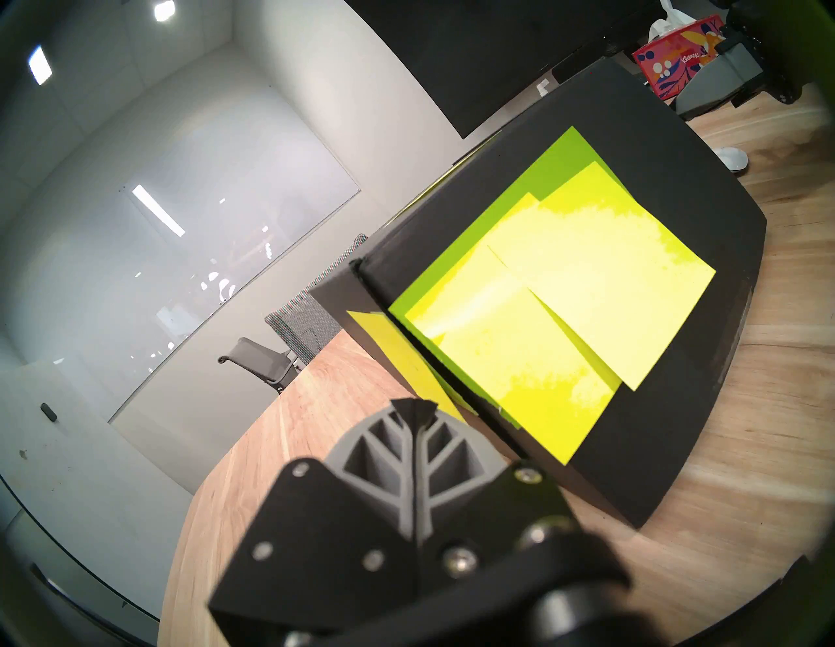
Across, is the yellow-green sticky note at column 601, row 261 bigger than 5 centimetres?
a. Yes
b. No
a
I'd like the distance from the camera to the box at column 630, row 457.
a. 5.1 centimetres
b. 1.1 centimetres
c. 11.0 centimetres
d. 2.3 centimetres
c
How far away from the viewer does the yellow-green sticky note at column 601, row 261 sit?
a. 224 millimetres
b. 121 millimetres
b
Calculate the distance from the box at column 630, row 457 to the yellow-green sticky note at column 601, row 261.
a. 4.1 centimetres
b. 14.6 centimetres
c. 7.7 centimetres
c
